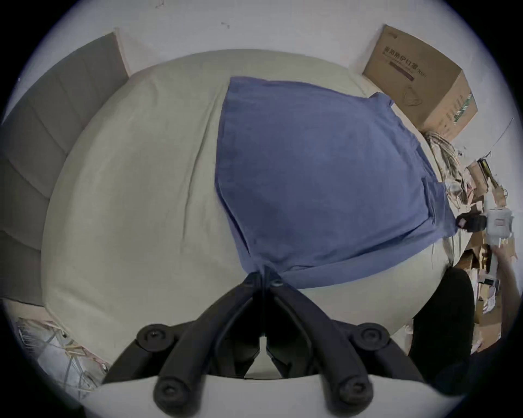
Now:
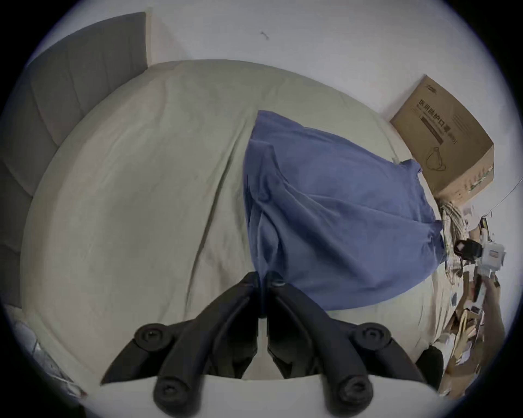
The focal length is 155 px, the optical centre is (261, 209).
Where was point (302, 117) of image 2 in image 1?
[270, 76]
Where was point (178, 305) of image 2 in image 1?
[188, 192]
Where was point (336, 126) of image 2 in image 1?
[302, 77]
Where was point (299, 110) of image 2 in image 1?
[267, 72]
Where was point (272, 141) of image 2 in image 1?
[247, 92]
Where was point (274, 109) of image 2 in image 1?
[246, 75]
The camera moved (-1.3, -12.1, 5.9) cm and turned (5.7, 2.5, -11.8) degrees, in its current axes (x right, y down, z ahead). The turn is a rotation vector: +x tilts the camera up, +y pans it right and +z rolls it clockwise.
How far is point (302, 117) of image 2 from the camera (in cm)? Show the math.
Same point in image 1: (270, 76)
Lens distortion: too large to triangulate
Estimated depth ~ 31.8 cm
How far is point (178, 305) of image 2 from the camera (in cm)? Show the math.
Same point in image 1: (188, 192)
Lens distortion: too large to triangulate
Estimated depth ~ 12.2 cm
